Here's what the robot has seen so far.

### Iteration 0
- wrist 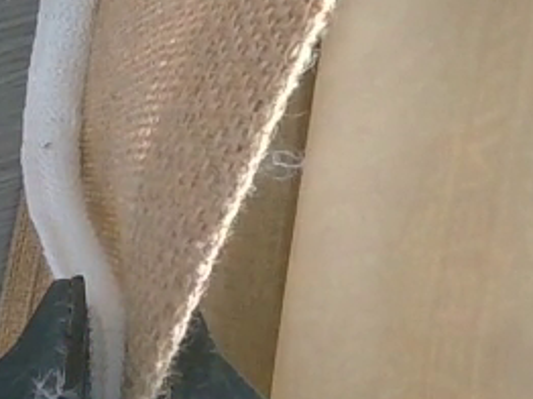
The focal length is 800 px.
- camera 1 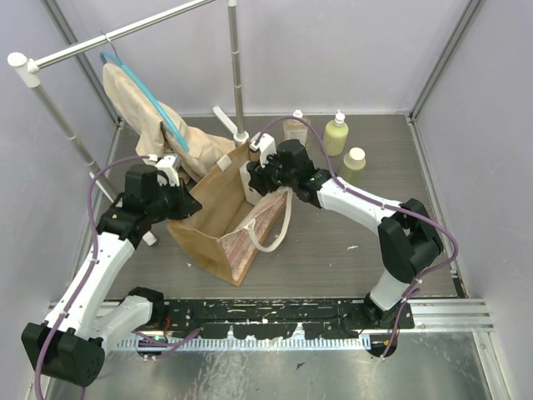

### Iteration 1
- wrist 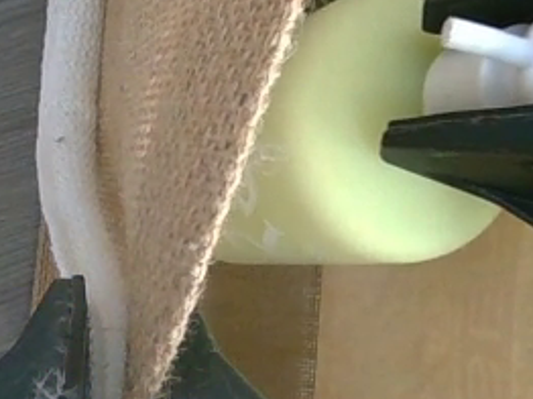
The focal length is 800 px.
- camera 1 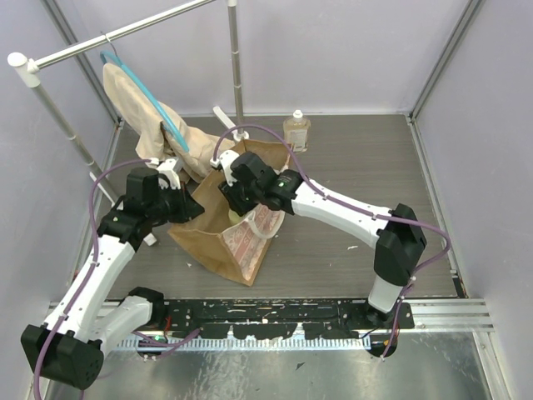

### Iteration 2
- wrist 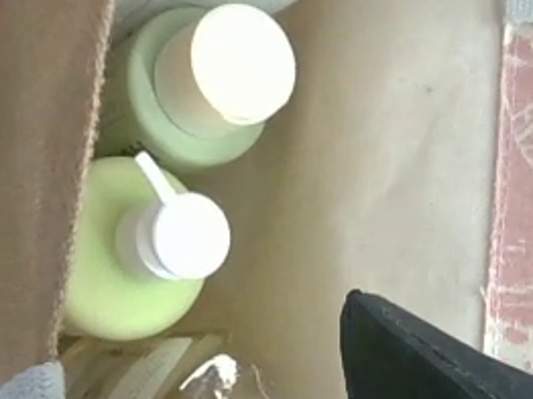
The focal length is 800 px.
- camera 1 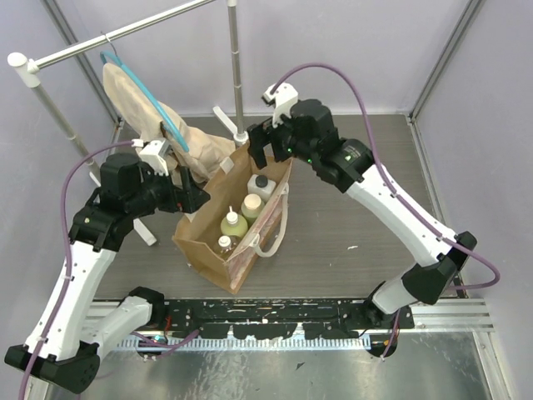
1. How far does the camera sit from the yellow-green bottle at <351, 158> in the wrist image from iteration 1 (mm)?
Along the camera's viewing axis, the yellow-green bottle at <351, 158> in the wrist image from iteration 1 is 200 millimeters out.
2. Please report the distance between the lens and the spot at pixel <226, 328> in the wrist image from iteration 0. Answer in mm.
The distance from the camera to the spot at pixel <226, 328> in the wrist image from iteration 0 comes out to 343 millimeters.
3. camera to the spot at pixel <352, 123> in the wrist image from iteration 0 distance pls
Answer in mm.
The picture puts the spot at pixel <352, 123> in the wrist image from iteration 0 at a depth of 303 millimeters.
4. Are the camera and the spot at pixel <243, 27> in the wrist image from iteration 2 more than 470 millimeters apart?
no
